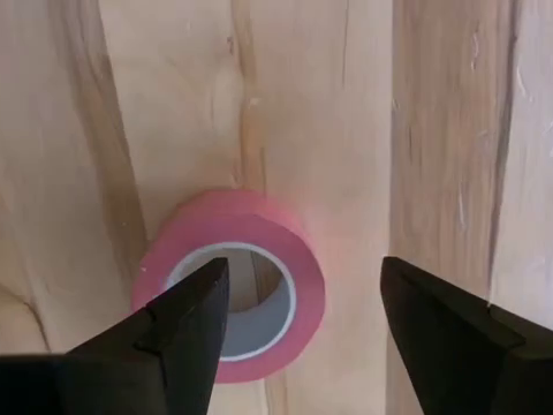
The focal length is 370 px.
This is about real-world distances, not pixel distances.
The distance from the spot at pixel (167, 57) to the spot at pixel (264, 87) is 32 mm.
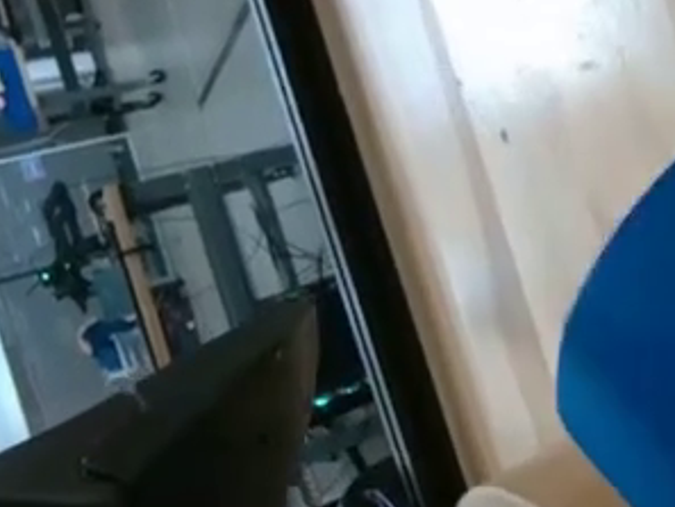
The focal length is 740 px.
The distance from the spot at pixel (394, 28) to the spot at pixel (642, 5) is 118 mm.
